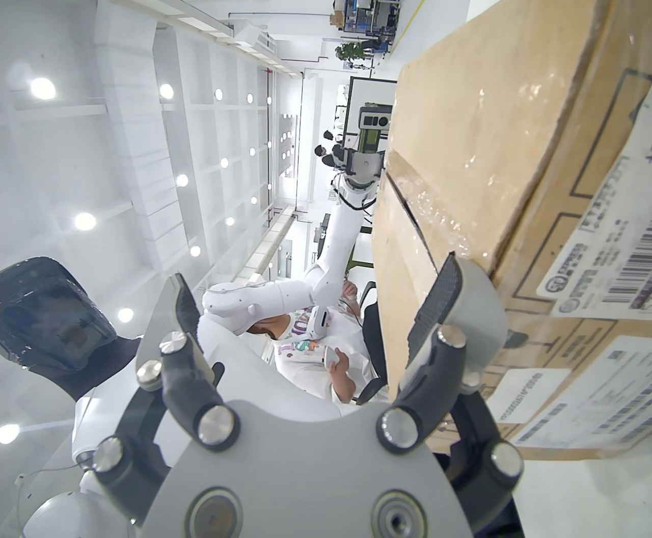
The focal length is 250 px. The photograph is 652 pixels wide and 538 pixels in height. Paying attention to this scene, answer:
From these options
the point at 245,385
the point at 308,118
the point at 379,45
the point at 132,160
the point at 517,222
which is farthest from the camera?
the point at 308,118

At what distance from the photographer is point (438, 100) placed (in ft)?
0.461

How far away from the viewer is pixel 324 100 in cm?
569.3

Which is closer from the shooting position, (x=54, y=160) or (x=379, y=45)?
(x=54, y=160)

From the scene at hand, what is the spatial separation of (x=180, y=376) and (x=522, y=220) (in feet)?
0.360

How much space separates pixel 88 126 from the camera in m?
3.062

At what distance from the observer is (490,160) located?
0.272 feet

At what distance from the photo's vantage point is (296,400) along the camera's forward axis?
46.0 centimetres

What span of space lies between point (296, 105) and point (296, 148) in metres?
1.048

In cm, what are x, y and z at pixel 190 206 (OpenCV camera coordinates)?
(-251.2, -104.0, 482.8)

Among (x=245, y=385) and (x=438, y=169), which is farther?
(x=245, y=385)

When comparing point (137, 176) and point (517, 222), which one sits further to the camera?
point (137, 176)

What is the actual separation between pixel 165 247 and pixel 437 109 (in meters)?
4.954

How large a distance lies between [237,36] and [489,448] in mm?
6342

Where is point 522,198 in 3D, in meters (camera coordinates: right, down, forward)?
(0.062, -0.018, 0.069)

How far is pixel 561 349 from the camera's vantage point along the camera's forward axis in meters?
0.087

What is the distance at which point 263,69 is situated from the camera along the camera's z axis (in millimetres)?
6164

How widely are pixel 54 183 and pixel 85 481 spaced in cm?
403.3

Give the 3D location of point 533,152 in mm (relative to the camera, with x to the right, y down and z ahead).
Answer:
(62, -30, 64)

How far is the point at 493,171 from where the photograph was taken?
0.264 ft

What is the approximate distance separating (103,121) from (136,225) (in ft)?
5.078

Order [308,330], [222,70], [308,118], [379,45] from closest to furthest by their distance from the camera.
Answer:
[308,330], [379,45], [222,70], [308,118]

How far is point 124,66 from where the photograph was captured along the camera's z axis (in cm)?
318.2
